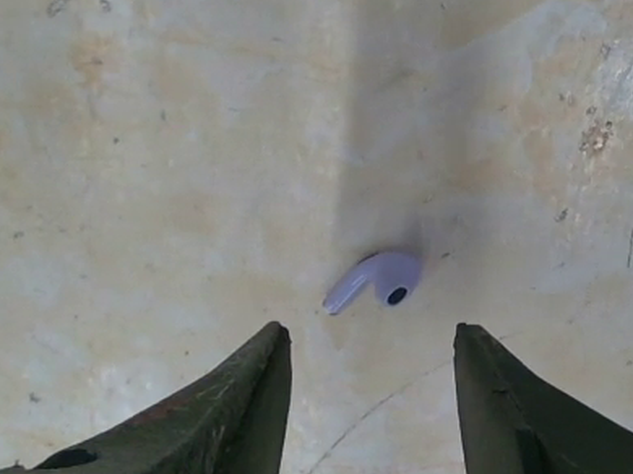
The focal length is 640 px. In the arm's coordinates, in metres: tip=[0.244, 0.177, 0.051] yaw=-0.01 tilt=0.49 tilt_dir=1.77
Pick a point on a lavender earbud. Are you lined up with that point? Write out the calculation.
Lavender earbud: pixel (395, 273)
Where the gripper would land: (391, 273)
Error right in the picture: about 0.001 m
Error up in the picture: about 0.000 m
Picture right, in the arm's axes = (cos(yaw), sin(yaw)) = (cos(-0.01), sin(-0.01)) = (1.000, -0.010)
Picture up, in the arm's axes = (-sin(yaw), cos(yaw)) = (0.010, 1.000)
Move = error right * picture right + error up * picture up = 0.001 * (1.000, -0.010) + 0.000 * (0.010, 1.000) = (0.001, 0.000) m
Target = tip + move = (0.244, 0.177) + (0.001, 0.000) = (0.245, 0.177) m
Length of the move = sqrt(0.001^2 + 0.000^2) = 0.001 m
Lined up (within 0.02 m)? 0.001 < 0.02, so yes
